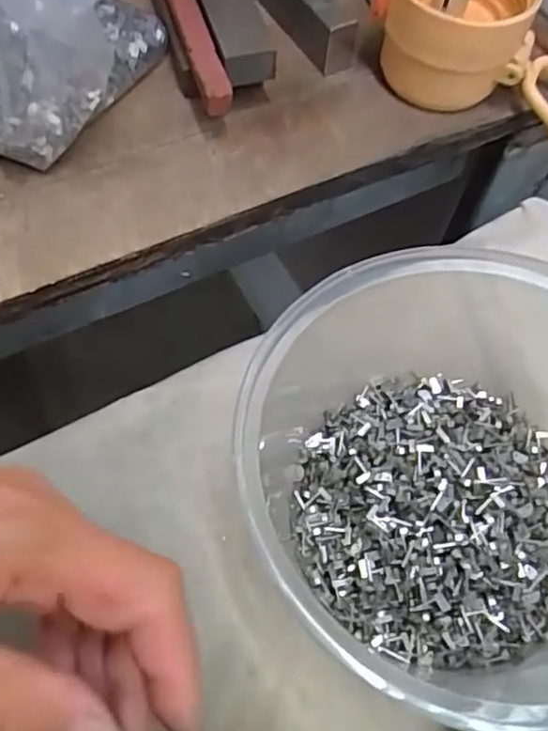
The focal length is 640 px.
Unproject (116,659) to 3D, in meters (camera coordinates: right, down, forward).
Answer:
(-0.042, 0.078, 0.168)

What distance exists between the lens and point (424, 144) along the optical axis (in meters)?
0.300

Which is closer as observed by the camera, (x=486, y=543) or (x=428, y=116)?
(x=486, y=543)

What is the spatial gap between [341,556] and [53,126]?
0.678 feet

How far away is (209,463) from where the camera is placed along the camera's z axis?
0.249 metres

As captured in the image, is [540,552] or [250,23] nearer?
[540,552]

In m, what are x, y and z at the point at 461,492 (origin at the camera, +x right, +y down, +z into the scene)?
(0.064, 0.044, 0.223)

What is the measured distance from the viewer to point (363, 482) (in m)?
0.232

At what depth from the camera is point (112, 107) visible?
0.305 m

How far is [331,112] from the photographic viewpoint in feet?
1.018

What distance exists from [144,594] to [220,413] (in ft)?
0.379

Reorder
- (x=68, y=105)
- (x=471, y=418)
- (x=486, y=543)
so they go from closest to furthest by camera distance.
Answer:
(x=486, y=543) < (x=471, y=418) < (x=68, y=105)

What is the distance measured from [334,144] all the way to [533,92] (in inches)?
3.78

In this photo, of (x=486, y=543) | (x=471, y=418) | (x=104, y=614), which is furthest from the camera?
(x=471, y=418)

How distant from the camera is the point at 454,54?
0.921 feet

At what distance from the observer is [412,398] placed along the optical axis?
0.807 feet

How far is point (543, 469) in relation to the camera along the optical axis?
233 mm

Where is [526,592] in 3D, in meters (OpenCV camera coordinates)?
(0.084, 0.075, 0.215)

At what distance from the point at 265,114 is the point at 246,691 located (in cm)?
24.7

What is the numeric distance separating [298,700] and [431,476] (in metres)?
0.086

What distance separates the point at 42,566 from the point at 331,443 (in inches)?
4.99

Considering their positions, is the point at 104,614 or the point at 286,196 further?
the point at 286,196

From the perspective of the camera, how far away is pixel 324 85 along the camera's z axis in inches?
12.62
